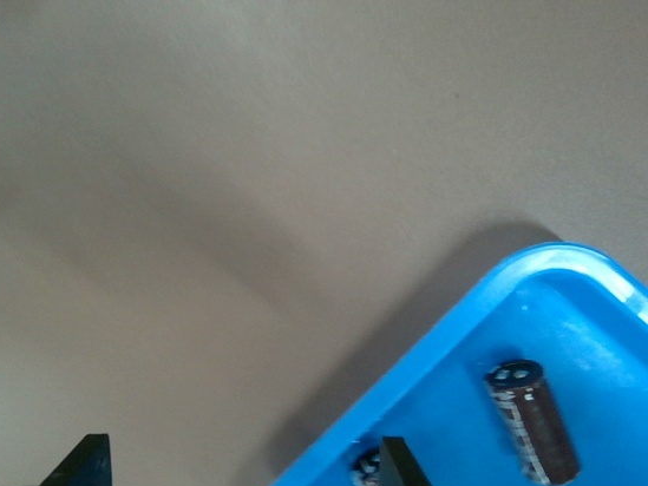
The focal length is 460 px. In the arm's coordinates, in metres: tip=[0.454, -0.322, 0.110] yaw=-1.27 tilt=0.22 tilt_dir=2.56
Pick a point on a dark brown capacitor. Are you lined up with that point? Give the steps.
Dark brown capacitor: at (518, 386)
Where the gripper would land: (290, 346)
Error right in the picture ~ 0.120 m
Error up in the picture ~ -0.005 m
Picture right, in the arm's axes = (cos(yaw), sin(yaw)) = (cos(-1.27), sin(-1.27)) = (0.296, -0.955)
Picture up, in the arm's axes = (-sin(yaw), cos(yaw)) = (0.955, 0.296)
Move = error right * picture right + error up * picture up = 0.120 * (0.296, -0.955) + (-0.005) * (0.955, 0.296) = (0.031, -0.116) m
Target = tip + move = (0.454, -0.322) + (0.031, -0.116) = (0.485, -0.438) m
Length of the move = sqrt(0.031**2 + (-0.116)**2) = 0.120 m
Lined up (within 0.02 m)? 0.120 >= 0.02, so no
